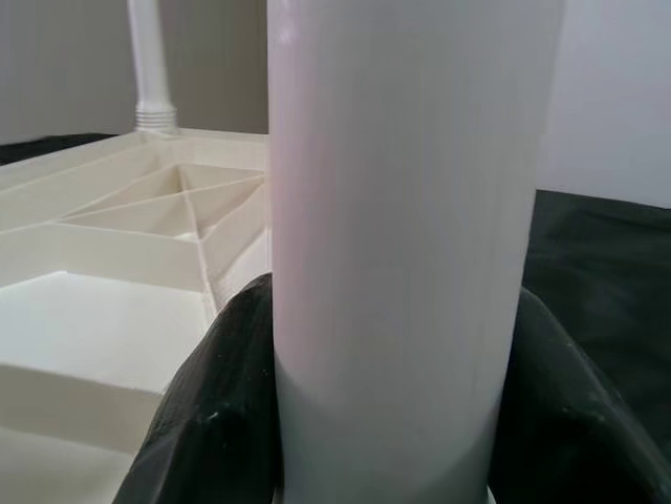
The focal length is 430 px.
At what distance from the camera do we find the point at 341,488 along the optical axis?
6.1 centimetres

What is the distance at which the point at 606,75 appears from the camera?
1.292 ft

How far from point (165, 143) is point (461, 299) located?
478mm

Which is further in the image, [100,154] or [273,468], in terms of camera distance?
[100,154]

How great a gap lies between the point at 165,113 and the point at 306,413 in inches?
20.35

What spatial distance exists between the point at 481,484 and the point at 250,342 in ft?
0.14

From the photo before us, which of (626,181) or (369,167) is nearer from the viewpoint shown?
(369,167)

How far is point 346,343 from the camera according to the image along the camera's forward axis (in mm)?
56

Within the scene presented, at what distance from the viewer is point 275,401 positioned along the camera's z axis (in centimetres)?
6.3

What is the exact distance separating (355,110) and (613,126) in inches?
17.65

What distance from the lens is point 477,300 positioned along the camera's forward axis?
0.06 m

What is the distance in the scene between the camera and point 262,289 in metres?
0.07

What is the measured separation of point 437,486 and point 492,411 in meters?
0.01

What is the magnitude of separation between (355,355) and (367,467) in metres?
0.02

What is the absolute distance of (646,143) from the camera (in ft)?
1.29

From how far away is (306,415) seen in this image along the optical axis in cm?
6.0

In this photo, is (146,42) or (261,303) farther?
(146,42)

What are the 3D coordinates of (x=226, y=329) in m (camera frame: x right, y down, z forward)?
(-0.016, 0.013, 0.064)

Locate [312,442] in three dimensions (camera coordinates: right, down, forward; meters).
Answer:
(-0.003, 0.028, 0.061)

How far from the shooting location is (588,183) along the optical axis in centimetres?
42.3

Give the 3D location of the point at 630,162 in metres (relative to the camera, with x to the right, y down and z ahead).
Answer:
(0.285, -0.079, 0.403)
